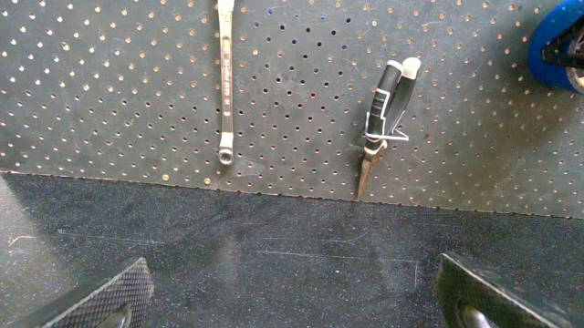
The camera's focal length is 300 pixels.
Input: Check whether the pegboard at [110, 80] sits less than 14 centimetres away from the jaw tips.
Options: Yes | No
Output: No
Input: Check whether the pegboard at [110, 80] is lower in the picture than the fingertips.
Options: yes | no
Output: no
